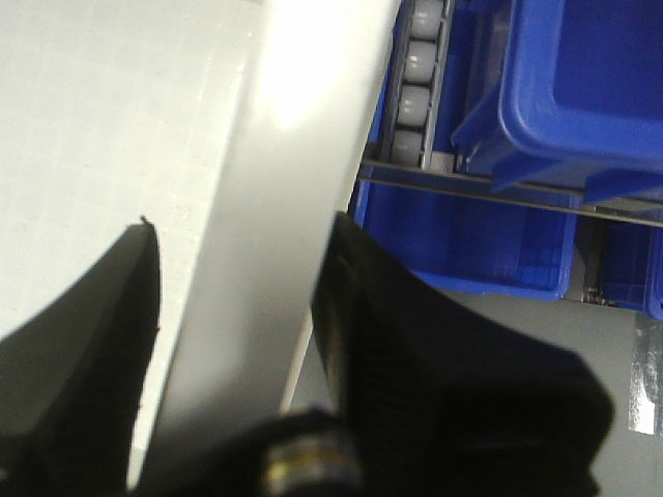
Please identify which of point x=352, y=471 and point x=525, y=49 is nearest the camera.
point x=352, y=471
Please identify which of point x=600, y=125 and point x=16, y=51 is nearest the camera.
point x=600, y=125
Find the distance between point x=249, y=195 and the camera.
83mm
Please tell me the depth of point x=85, y=430 as seen from the camera.
70mm
I'd like the distance from the camera to point x=395, y=384.
73mm
Could you tell me how far apart point x=525, y=49 and point x=249, y=195 really are?
172mm
